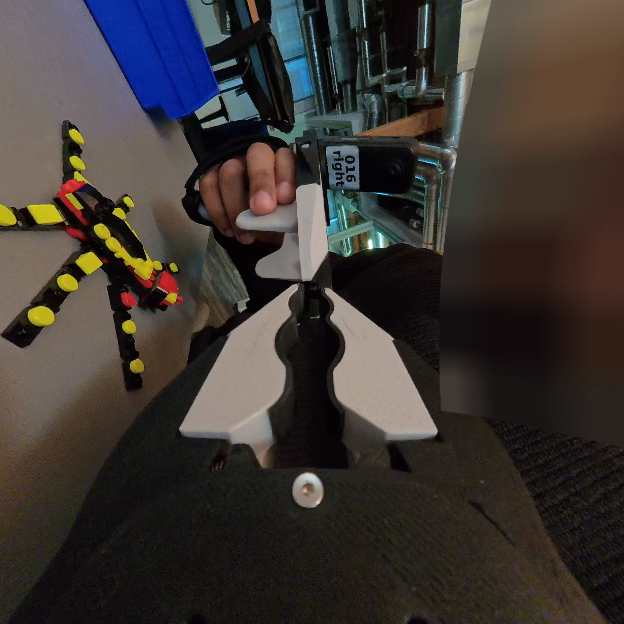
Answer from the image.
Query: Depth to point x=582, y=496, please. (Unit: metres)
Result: roughly 0.152 m
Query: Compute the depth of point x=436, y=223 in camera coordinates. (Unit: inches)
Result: roughly 112.4 in
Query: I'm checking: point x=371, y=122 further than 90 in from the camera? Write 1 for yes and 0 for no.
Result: 1
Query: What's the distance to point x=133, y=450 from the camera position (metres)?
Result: roughly 0.060 m
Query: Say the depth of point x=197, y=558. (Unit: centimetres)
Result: roughly 4.2 cm
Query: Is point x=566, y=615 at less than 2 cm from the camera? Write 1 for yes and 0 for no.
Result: 0
